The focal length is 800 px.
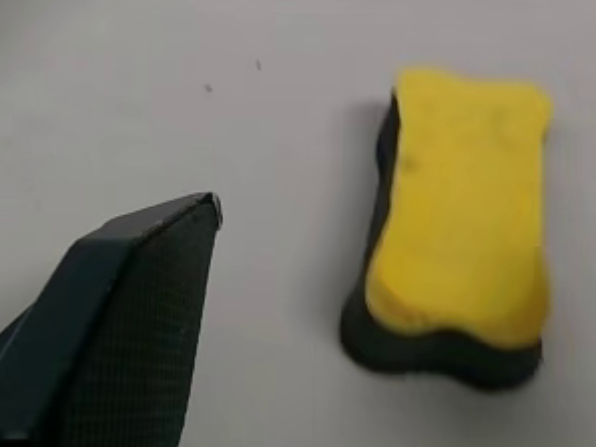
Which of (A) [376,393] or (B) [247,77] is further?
(B) [247,77]

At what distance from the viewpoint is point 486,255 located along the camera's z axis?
140 millimetres

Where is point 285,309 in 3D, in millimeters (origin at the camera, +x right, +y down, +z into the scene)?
(-2, 16, 149)

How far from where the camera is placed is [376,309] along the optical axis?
135 mm

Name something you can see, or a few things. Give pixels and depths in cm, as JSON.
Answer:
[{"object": "eraser", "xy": [454, 233], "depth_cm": 14.2}]

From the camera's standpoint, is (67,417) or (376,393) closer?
(67,417)

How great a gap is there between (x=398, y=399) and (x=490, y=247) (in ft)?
0.102

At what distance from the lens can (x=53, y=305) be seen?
73 mm

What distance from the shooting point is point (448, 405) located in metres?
0.137

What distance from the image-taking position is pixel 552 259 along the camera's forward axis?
15.6cm

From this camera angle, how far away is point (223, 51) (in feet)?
0.642

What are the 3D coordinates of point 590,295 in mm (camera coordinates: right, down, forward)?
(57, 14, 150)

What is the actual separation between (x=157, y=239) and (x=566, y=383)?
0.287 ft

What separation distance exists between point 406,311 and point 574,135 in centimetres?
7.4

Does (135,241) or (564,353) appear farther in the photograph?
(564,353)

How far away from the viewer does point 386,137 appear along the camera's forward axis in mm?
165

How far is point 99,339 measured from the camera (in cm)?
7.0
